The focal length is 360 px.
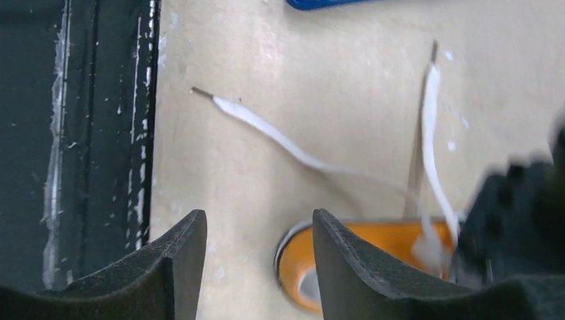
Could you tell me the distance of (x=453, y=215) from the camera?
0.282 metres

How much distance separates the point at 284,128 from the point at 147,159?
10.5 cm

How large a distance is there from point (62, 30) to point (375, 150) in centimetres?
24.7

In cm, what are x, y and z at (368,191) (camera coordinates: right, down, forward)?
(6.5, 2.4, 27.9)

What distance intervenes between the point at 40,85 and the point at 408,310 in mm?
282

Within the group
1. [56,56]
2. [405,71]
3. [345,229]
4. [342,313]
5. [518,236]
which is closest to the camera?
[342,313]

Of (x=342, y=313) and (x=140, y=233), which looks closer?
(x=342, y=313)

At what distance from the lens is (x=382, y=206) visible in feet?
0.916

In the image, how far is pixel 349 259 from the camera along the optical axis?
0.091 m

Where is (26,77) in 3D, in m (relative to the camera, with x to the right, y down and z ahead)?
(-0.182, -0.059, 0.245)

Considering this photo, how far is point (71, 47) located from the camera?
0.824 feet

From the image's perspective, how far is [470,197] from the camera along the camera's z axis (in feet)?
0.944

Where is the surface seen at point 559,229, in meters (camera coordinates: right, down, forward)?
(0.100, 0.025, 0.132)

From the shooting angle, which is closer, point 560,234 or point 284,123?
point 560,234

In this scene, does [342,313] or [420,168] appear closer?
[342,313]

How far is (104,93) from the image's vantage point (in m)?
0.254

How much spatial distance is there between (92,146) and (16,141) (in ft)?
0.171

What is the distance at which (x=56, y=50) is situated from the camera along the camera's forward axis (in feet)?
0.817

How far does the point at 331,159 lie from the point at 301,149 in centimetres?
2.4

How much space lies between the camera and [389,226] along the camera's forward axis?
25.4 centimetres

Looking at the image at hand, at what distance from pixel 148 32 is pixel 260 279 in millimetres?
201

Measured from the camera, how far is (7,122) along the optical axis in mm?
242

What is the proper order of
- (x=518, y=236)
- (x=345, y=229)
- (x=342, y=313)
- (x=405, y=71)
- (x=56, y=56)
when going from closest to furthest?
(x=342, y=313) < (x=345, y=229) < (x=518, y=236) < (x=56, y=56) < (x=405, y=71)
